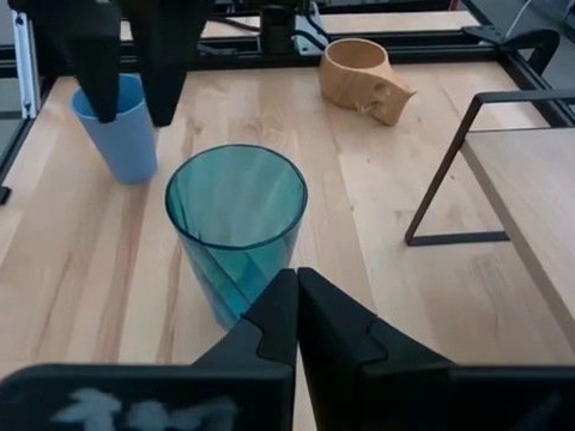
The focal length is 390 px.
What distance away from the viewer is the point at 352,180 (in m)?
0.474

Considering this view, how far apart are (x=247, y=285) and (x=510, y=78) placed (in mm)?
591

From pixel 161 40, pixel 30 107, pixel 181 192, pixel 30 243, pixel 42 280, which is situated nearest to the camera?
pixel 161 40

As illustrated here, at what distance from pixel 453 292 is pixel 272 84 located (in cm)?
39.5

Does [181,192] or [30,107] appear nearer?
[181,192]

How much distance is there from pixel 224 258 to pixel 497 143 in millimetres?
222

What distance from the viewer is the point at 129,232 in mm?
409

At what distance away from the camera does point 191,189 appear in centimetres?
26.3

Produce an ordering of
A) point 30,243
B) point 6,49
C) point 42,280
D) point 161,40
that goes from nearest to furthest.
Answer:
1. point 161,40
2. point 42,280
3. point 30,243
4. point 6,49

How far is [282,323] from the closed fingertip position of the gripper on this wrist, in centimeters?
3.9

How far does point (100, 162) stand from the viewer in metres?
0.476

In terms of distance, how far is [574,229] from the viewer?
25.0 cm

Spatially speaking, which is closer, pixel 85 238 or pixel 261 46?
pixel 85 238

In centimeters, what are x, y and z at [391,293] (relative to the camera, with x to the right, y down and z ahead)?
(9.9, 7.6, 38.0)

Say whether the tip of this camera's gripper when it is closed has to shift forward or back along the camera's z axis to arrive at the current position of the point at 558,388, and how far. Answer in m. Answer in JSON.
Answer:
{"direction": "back", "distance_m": 0.073}

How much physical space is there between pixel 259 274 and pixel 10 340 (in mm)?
260

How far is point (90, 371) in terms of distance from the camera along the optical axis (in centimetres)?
3.3

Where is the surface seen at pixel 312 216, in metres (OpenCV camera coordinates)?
(0.026, 0.001, 0.436)

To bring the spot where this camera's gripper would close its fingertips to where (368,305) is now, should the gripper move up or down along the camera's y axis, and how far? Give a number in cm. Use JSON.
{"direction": "down", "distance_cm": 6.6}

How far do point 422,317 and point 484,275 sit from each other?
85mm

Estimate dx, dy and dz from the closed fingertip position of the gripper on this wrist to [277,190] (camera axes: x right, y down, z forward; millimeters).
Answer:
(-10, -36, 168)

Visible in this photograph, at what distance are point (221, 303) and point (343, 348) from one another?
23.2 cm

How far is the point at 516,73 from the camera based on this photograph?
62.1cm

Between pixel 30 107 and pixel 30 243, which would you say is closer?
pixel 30 243

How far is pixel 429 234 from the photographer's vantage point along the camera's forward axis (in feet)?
1.404

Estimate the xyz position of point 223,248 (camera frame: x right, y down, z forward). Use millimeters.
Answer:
(-36, 19, 215)

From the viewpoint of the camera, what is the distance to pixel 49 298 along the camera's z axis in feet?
1.167
